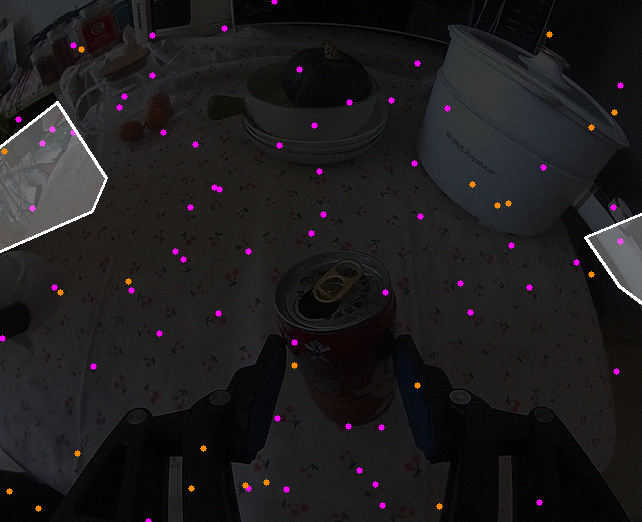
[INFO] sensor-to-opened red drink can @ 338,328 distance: 0.105 m
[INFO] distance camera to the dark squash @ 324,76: 0.260 m
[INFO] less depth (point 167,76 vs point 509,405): point 509,405
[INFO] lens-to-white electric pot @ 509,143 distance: 0.202 m
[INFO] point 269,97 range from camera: 0.308 m
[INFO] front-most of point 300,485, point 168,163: point 300,485
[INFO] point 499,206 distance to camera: 0.258 m
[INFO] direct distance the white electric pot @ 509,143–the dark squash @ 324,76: 0.193 m
